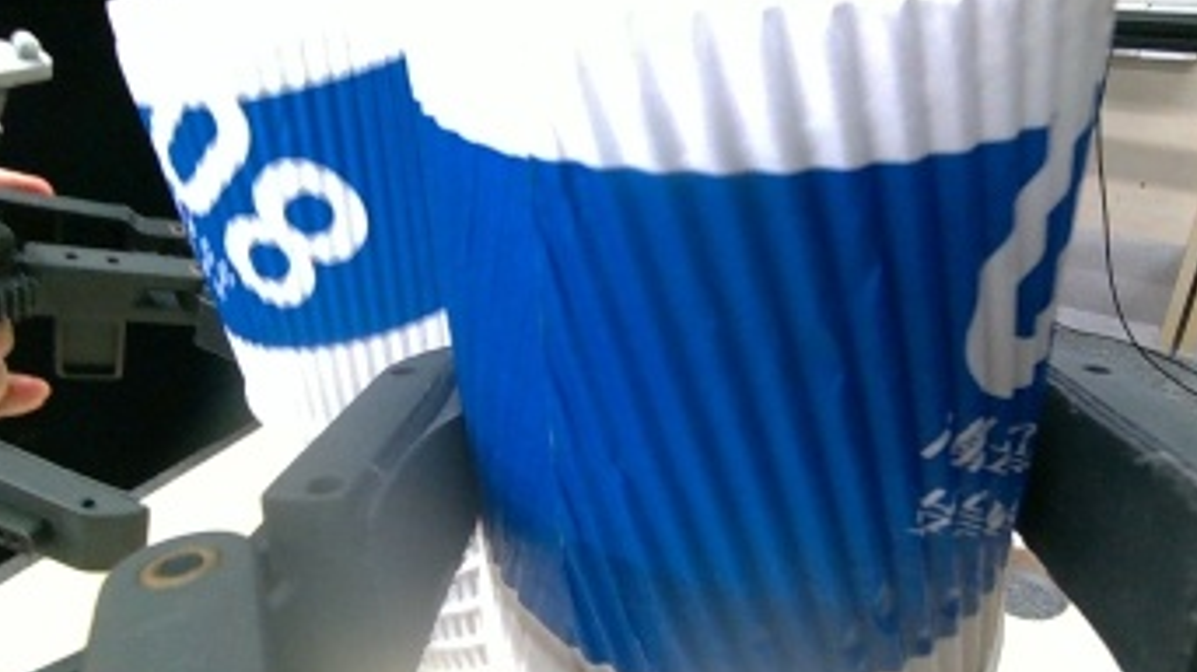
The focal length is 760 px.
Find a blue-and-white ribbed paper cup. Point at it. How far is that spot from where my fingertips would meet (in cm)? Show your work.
Where the fingertips would meet: pixel (730, 389), depth ≈ 11.2 cm
Blue-and-white ribbed paper cup: pixel (757, 124), depth ≈ 5.0 cm
Ahead = object depth - fingertip depth = 5.0 - 11.2 = -6.2 cm
Right of the fingertips ≈ -0.3 cm
Down from the fingertips ≈ -2.1 cm
Straight-line distance = √(ahead² + right² + down²) = √((-6.2)² + (-0.3)² + (-2.1)²) = 6.6 cm
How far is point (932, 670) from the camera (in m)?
0.075
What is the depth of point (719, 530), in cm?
6.3
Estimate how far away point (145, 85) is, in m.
0.143
